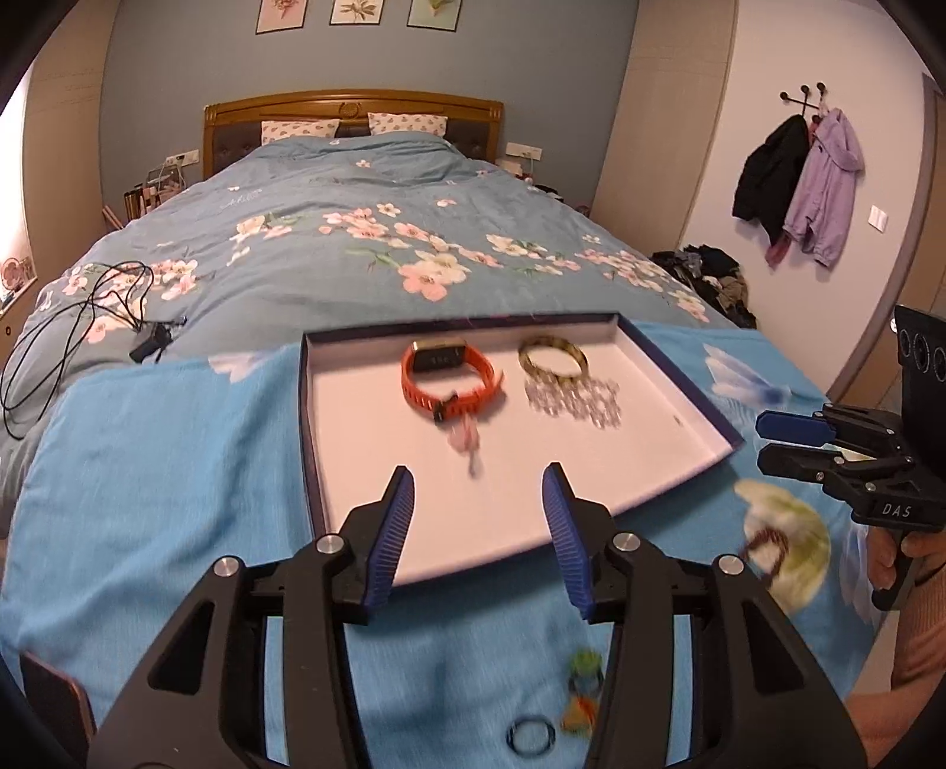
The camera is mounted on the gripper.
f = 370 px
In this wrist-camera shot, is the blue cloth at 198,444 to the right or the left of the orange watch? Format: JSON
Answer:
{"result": "left"}
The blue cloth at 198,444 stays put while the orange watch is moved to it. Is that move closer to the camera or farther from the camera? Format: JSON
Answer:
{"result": "closer"}
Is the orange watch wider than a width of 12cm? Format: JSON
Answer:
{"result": false}
